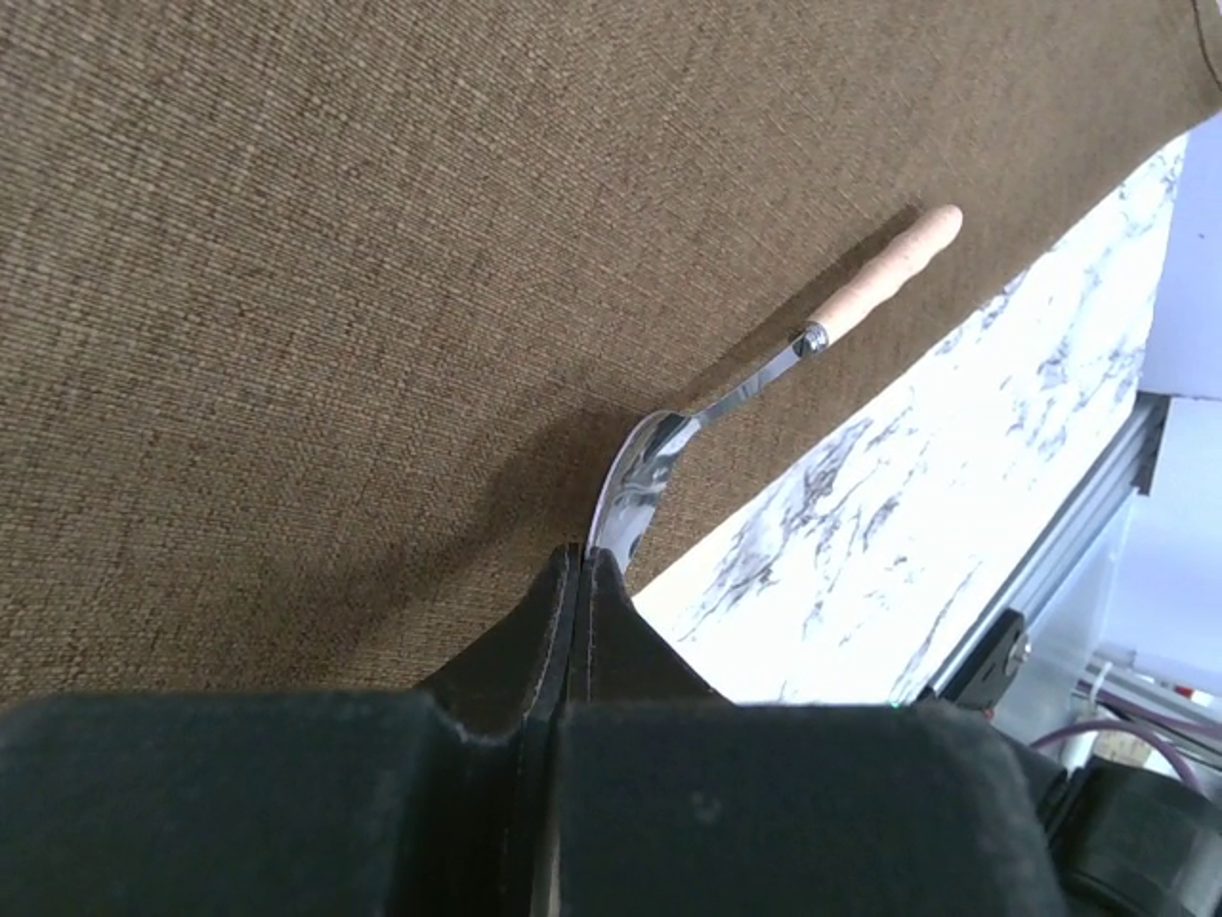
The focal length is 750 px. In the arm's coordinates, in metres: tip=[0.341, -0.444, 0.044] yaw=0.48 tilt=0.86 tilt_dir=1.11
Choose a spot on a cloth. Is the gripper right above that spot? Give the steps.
Cloth: pixel (358, 272)
Spot straight below the gripper: (528, 530)
Gap right in the picture ≈ -0.031 m
Gap up in the picture ≈ 0.058 m
Picture right, in the arm's axes = (cos(yaw), sin(yaw)) = (cos(0.48), sin(0.48)) = (0.887, 0.462)
Picture up, in the arm's axes = (-sin(yaw), cos(yaw)) = (-0.462, 0.887)
Move = gap right · picture right + gap up · picture up = -0.031 · (0.887, 0.462) + 0.058 · (-0.462, 0.887) = (-0.054, 0.037) m
New position = tip + move = (0.341, -0.444) + (-0.054, 0.037) = (0.287, -0.407) m
Length of the move = √((-0.054)² + 0.037²) = 0.065 m
Lined up (within 0.02 m)? 0.065 ≥ 0.02, so no
